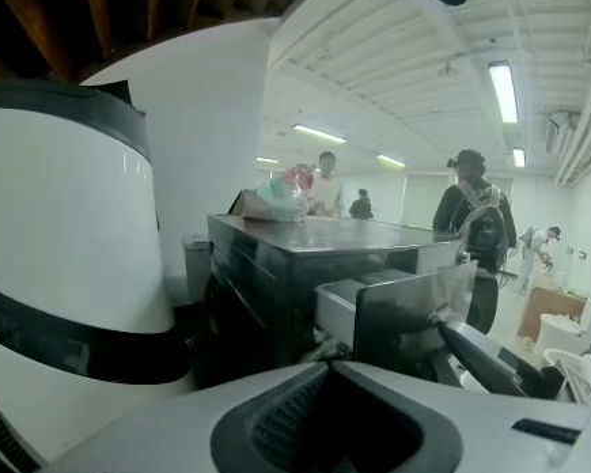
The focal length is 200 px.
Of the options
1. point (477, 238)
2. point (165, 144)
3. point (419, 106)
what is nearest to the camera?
point (477, 238)

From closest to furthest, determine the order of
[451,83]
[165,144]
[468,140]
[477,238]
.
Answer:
[477,238] < [165,144] < [451,83] < [468,140]

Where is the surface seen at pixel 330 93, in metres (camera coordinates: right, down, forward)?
(0.440, -2.041, 2.620)

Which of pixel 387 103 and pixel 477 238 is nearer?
pixel 477 238

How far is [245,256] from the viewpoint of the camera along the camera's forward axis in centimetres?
26.0

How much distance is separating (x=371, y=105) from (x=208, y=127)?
8.515 feet

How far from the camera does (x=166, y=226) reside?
1.48 meters

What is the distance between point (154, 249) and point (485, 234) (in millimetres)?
1429

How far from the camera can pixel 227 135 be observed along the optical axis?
154.5cm

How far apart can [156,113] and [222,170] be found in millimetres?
633

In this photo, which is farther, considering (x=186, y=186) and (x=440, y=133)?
(x=440, y=133)

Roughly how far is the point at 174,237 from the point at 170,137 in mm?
726

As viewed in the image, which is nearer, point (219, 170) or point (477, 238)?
point (477, 238)

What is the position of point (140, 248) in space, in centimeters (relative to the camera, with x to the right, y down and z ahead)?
(-25.7, 1.4, 30.8)

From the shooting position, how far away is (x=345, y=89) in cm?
257.1

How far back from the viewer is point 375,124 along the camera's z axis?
3.51m

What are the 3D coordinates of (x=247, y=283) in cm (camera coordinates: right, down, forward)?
(-6.1, 5.8, 25.6)

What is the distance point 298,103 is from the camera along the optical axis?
310.2 cm

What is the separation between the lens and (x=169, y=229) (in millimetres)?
1496

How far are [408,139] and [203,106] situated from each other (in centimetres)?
410.5

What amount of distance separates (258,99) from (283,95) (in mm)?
1596

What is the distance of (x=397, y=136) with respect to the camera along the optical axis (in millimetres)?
3874

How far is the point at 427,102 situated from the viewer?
2374mm
